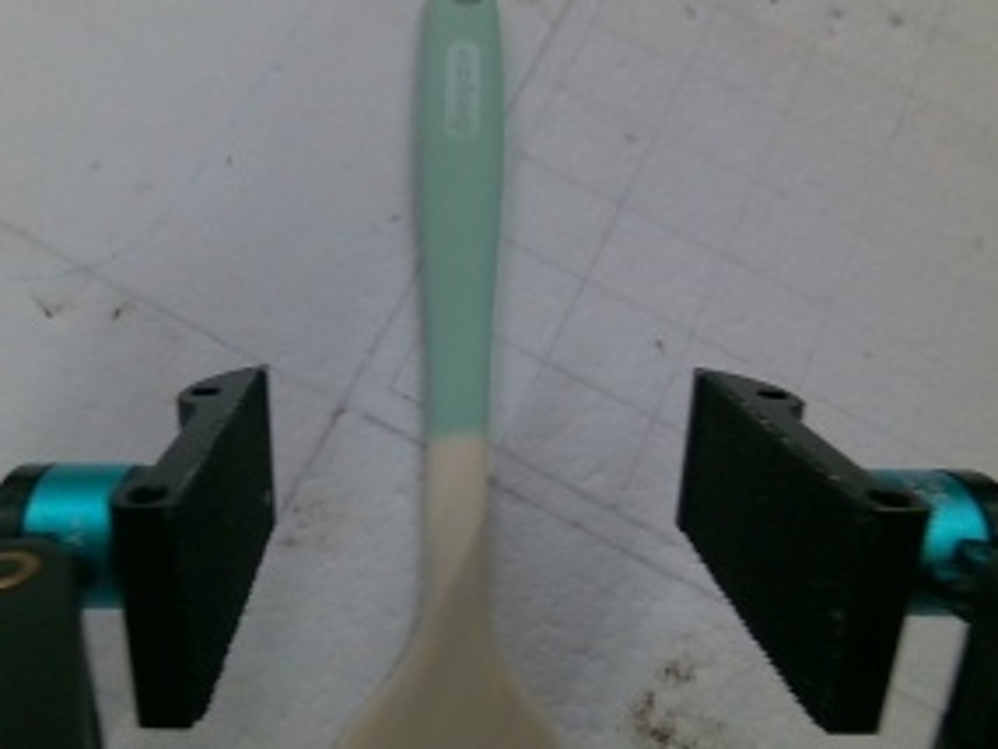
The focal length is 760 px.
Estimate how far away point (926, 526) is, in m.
0.068
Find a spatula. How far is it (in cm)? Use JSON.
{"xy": [449, 743], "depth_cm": 12.9}
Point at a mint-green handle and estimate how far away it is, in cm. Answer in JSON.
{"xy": [460, 106], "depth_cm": 16.3}
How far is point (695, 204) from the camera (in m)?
0.161
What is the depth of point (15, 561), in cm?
6.7
